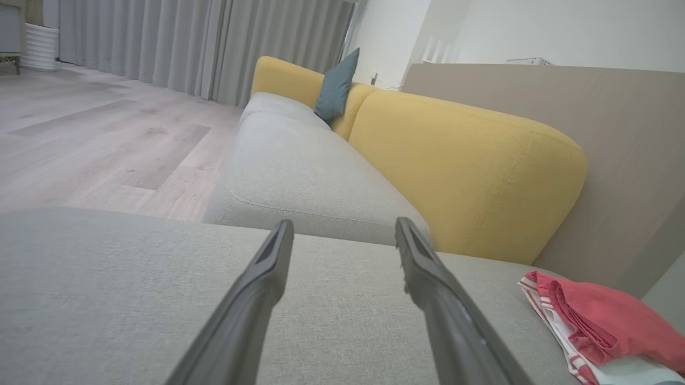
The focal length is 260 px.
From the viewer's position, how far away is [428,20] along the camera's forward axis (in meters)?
1.633

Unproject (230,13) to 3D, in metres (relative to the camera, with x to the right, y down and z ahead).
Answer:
(-1.266, -2.161, 2.882)

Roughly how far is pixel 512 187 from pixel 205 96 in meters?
3.475

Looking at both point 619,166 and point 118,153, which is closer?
point 619,166

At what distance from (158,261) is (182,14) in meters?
3.625

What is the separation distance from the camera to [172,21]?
2766 mm

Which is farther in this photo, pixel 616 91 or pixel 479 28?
pixel 479 28

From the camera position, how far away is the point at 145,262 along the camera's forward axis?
266 millimetres

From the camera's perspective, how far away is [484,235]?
0.666 m

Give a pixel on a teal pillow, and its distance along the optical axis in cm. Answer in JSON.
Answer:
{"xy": [335, 88], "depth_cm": 174.7}

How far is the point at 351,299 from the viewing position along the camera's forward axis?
0.979 ft

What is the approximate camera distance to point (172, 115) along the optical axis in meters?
2.096

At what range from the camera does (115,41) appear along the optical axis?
2.715 m

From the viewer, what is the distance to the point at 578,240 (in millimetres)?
695

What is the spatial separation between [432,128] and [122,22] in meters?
3.638

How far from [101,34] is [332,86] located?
2858 millimetres

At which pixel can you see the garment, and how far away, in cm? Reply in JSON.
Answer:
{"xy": [604, 321], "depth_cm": 31.0}

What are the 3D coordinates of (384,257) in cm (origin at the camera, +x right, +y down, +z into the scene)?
(6.8, 8.6, 42.3)
